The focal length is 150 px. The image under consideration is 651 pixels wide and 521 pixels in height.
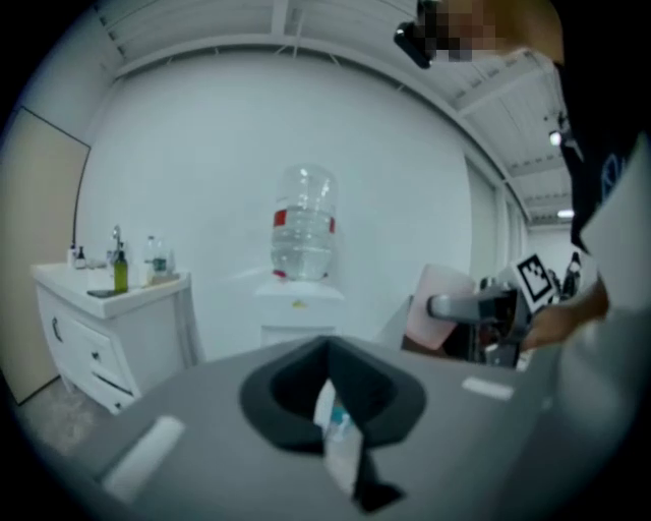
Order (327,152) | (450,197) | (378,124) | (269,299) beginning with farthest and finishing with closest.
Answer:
1. (450,197)
2. (378,124)
3. (327,152)
4. (269,299)

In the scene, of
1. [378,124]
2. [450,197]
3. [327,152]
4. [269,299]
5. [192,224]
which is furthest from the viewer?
[450,197]

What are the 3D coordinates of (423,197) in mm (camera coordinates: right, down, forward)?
(779, -501, 1066)

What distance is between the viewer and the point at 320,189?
1.772ft

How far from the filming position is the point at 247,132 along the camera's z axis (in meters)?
0.677

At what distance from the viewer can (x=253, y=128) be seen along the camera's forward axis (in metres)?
0.685

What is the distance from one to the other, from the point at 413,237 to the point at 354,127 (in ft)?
2.948

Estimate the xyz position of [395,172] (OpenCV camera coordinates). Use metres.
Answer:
(0.498, -0.639, 0.976)

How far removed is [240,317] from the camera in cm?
71.1

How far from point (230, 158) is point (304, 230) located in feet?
2.153

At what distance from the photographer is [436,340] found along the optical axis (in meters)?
0.149

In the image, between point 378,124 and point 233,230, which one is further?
point 378,124

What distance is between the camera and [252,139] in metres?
0.691

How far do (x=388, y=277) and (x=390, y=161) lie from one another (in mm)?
839

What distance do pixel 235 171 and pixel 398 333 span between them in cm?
149.1

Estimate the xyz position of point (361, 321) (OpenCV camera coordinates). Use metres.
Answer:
(0.224, 0.392, 0.935)

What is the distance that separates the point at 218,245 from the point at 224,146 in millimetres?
570

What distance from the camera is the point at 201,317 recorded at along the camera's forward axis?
0.650m

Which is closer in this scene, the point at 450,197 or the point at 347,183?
the point at 347,183

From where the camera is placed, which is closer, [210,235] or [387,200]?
[210,235]

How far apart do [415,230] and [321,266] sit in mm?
869

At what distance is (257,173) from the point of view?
0.715 metres

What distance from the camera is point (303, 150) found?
781 millimetres
